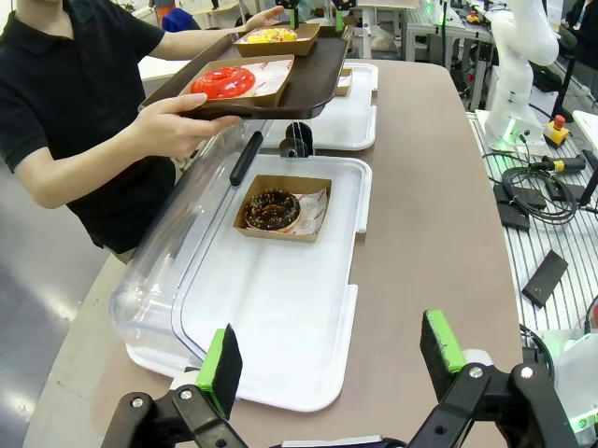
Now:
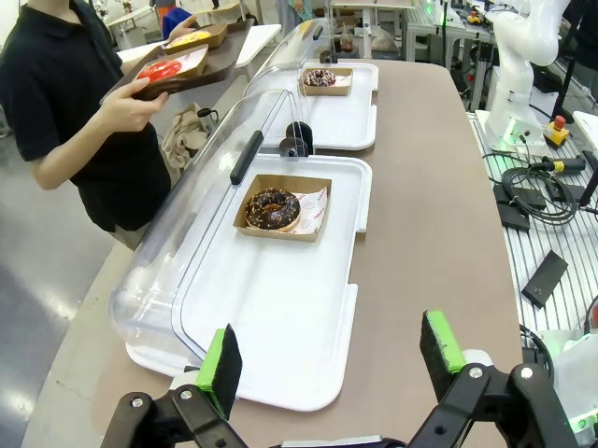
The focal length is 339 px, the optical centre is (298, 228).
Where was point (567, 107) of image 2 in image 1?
[567, 107]
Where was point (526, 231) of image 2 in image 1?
[526, 231]
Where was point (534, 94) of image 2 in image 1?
[534, 94]
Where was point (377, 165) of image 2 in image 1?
[377, 165]
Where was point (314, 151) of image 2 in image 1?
[314, 152]
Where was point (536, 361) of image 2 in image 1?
[537, 361]
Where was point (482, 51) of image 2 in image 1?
[482, 51]
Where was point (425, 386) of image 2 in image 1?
[425, 386]
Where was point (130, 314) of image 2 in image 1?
[130, 315]
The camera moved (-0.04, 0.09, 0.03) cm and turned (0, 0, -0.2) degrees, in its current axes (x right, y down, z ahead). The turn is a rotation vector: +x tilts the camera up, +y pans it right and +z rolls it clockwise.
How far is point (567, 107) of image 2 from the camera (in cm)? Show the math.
Same point in image 1: (567, 107)
Lens distortion: too large to triangulate
Depth by eye ≈ 244.6 cm
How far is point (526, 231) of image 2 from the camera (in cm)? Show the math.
Same point in image 1: (526, 231)
Lens distortion: too large to triangulate
Depth by eye ≈ 68.1 cm
